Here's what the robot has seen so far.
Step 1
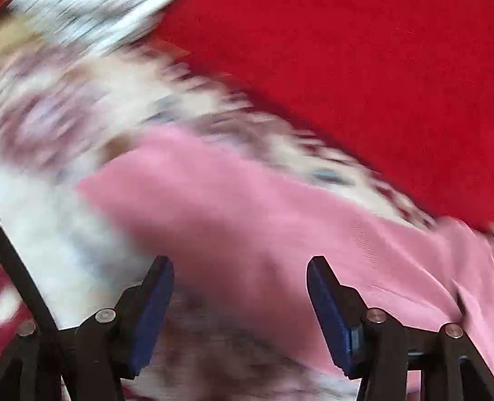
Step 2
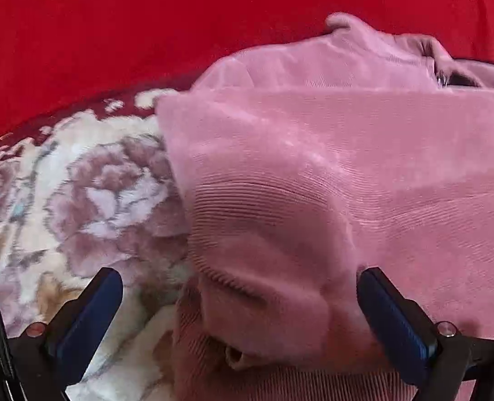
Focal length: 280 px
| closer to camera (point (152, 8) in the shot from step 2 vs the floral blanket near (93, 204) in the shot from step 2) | floral blanket near (93, 204) in the shot from step 2 |
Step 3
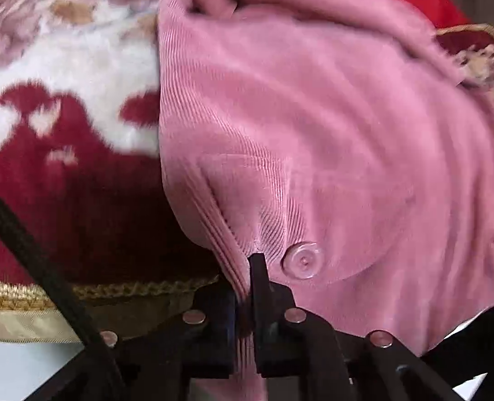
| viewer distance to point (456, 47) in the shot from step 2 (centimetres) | 28.1 |
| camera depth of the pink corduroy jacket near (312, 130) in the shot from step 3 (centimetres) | 13.4 |
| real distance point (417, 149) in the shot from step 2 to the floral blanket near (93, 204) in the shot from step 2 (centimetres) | 22.2 |
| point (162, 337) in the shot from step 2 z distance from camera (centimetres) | 13.8 |
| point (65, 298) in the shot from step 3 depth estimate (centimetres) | 4.8 |
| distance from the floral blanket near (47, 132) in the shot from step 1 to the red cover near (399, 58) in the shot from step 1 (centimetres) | 50.6 |
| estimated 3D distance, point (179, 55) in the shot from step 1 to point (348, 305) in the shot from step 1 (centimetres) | 44.4 |
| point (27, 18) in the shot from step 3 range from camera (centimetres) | 14.7 |
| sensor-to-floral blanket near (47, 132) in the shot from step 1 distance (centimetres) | 21.3 |
